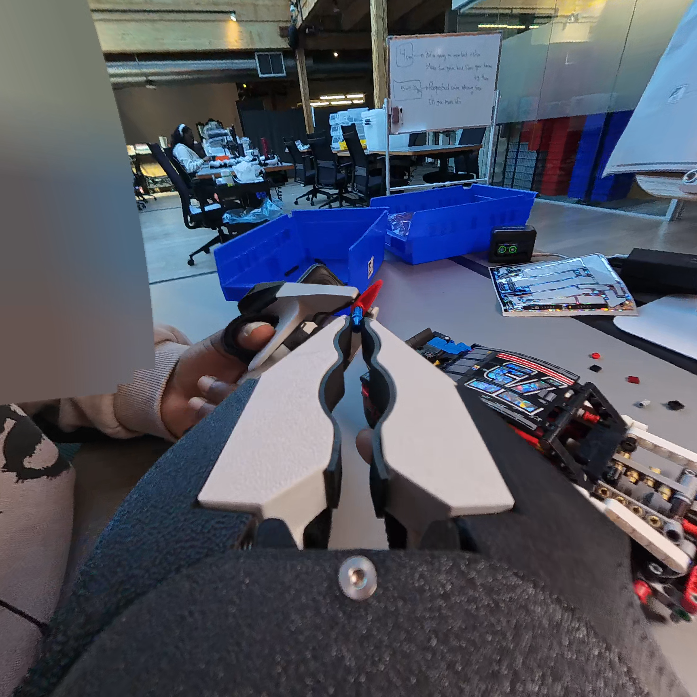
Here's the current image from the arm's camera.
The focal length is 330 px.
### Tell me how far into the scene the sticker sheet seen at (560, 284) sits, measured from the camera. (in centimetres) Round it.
47 centimetres

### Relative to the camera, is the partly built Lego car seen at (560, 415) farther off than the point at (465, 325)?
no

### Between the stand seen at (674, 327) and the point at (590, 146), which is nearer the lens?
the stand seen at (674, 327)

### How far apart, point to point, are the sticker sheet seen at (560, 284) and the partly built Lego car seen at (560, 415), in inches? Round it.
14 inches

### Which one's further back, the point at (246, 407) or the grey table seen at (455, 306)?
the grey table seen at (455, 306)

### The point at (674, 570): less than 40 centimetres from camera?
yes

